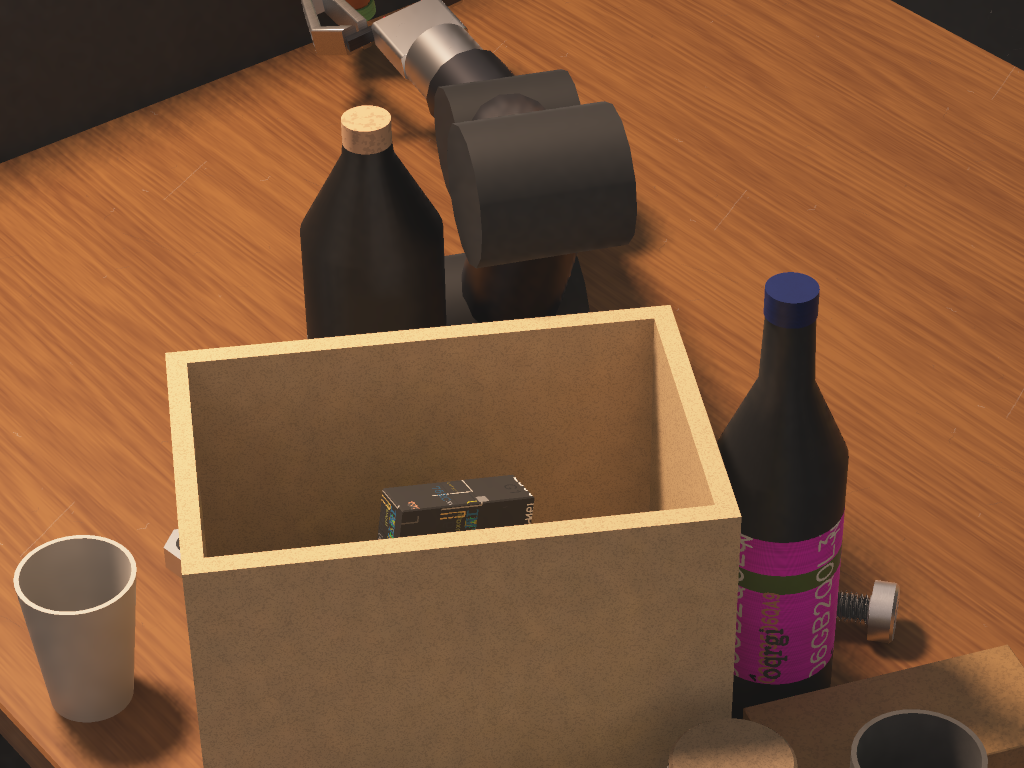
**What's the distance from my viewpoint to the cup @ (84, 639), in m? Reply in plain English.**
The distance from the camera to the cup @ (84, 639) is 1.60 m.

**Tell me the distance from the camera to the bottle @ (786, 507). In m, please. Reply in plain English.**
Looking through the camera, the bottle @ (786, 507) is about 1.53 m away.

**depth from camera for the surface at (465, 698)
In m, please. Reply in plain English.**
The depth at the surface at (465, 698) is 1.51 m.

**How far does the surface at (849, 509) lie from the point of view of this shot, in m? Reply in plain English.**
The distance from the camera to the surface at (849, 509) is 1.81 m.

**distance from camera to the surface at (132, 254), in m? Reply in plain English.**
Seen from the camera, the surface at (132, 254) lies at a depth of 2.06 m.

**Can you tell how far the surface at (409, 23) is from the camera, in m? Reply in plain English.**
Measured from the camera, the surface at (409, 23) is 2.11 m away.

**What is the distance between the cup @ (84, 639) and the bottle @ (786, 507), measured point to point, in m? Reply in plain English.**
The 3D distance between the cup @ (84, 639) and the bottle @ (786, 507) comes to 0.42 m.

